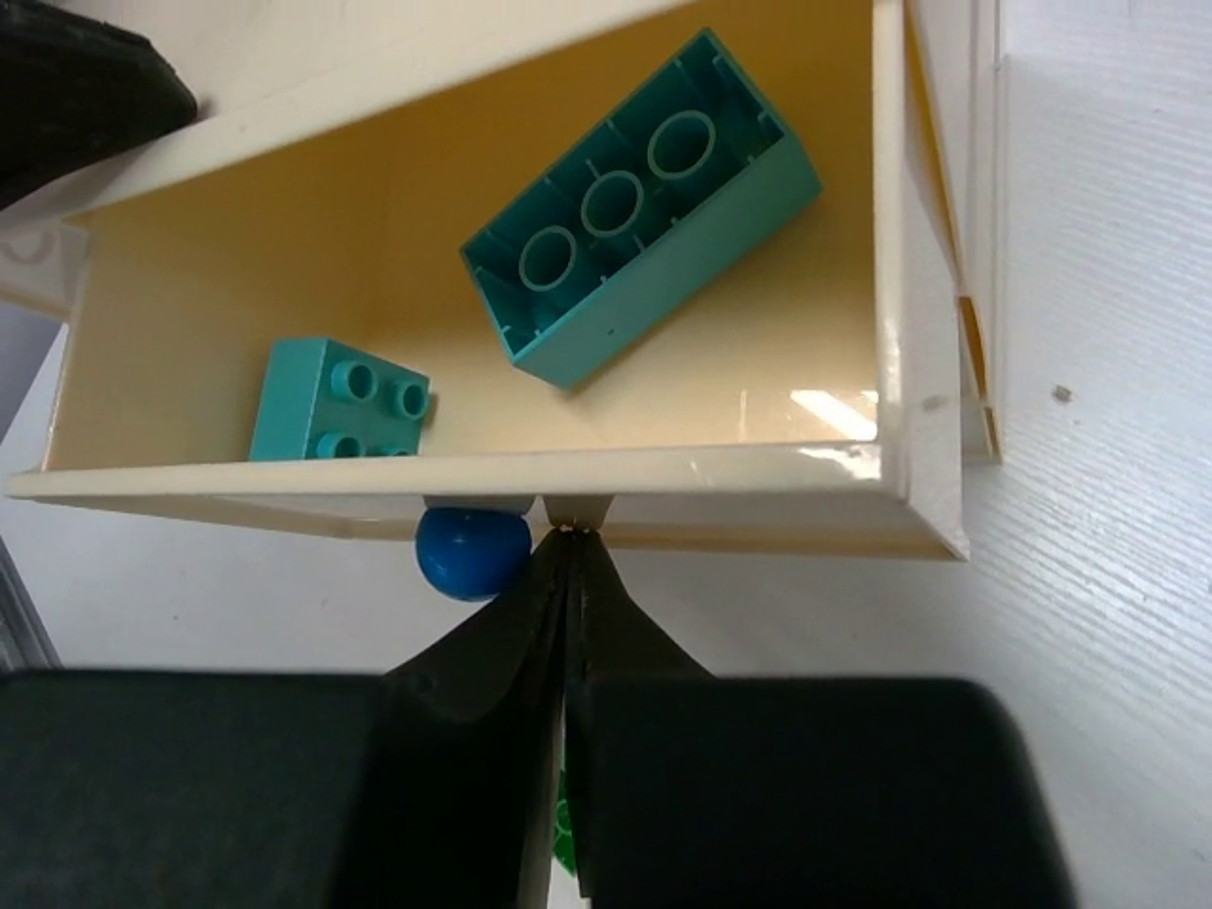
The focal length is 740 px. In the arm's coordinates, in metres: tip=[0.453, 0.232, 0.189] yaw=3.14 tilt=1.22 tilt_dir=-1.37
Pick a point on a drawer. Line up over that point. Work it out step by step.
Drawer: pixel (279, 256)
Spot straight below the gripper: (798, 614)
Gap right in the image ≈ -0.084 m
Gap up in the image ≈ 0.084 m
Image right, in the arm's axes = (cos(yaw), sin(yaw)) = (cos(3.14), sin(3.14)) = (-1.000, 0.002)
Image up, in the arm's axes = (-sin(yaw), cos(yaw)) = (-0.002, -1.000)
Move = gap right · image right + gap up · image up = -0.084 · (-1.000, 0.002) + 0.084 · (-0.002, -1.000) = (0.084, -0.084) m
Goal = tip + move = (0.453, 0.232) + (0.084, -0.084) = (0.537, 0.148) m
Length of the move = √(0.084² + (-0.084)²) = 0.119 m
Lined up already (within 0.02 m)? 0.119 ≥ 0.02, so no
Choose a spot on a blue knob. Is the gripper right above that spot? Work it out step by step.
Blue knob: pixel (474, 550)
Spot straight below the gripper: (798, 614)
Gap right in the image ≈ -0.009 m
Gap up in the image ≈ -0.002 m
Image right, in the arm's axes = (cos(yaw), sin(yaw)) = (cos(3.14), sin(3.14)) = (-1.000, 0.002)
Image up, in the arm's axes = (-sin(yaw), cos(yaw)) = (-0.002, -1.000)
Move = gap right · image right + gap up · image up = -0.009 · (-1.000, 0.002) + (-0.002) · (-0.002, -1.000) = (0.009, 0.002) m
Goal = tip + move = (0.453, 0.232) + (0.009, 0.002) = (0.462, 0.234) m
Length of the move = √(0.009² + 0.002²) = 0.009 m
Lined up (within 0.02 m)? 0.009 < 0.02, so yes
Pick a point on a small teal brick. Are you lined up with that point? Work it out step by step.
Small teal brick: pixel (334, 402)
Spot straight below the gripper: (798, 614)
Gap right in the image ≈ -0.060 m
Gap up in the image ≈ 0.038 m
Image right, in the arm's axes = (cos(yaw), sin(yaw)) = (cos(3.14), sin(3.14)) = (-1.000, 0.002)
Image up, in the arm's axes = (-sin(yaw), cos(yaw)) = (-0.002, -1.000)
Move = gap right · image right + gap up · image up = -0.060 · (-1.000, 0.002) + 0.038 · (-0.002, -1.000) = (0.060, -0.038) m
Goal = tip + move = (0.453, 0.232) + (0.060, -0.038) = (0.513, 0.194) m
Length of the move = √(0.060² + (-0.038)²) = 0.071 m
Lined up (within 0.02 m)? 0.071 ≥ 0.02, so no
